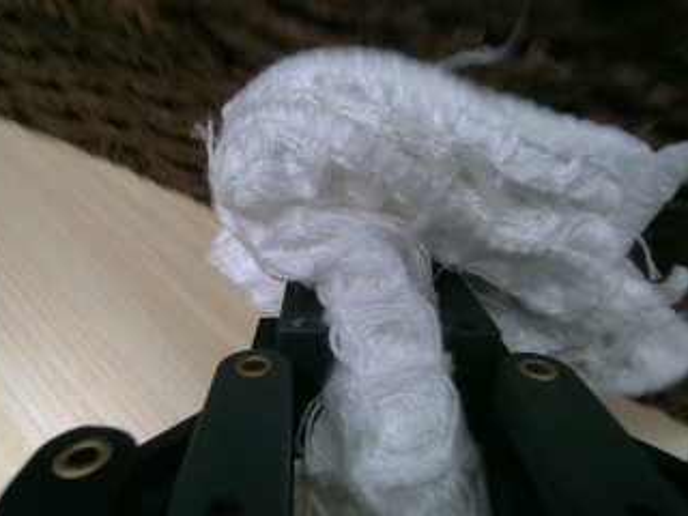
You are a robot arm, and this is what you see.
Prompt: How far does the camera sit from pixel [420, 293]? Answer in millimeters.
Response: 79 mm

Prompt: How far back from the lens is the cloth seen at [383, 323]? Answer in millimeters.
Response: 74 mm

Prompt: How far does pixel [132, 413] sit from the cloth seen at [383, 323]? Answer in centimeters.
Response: 8.1 cm

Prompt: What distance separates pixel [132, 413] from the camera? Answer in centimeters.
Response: 11.8 cm

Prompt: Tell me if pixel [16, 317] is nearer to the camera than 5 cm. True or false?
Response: False

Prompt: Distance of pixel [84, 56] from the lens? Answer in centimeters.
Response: 11.4 cm

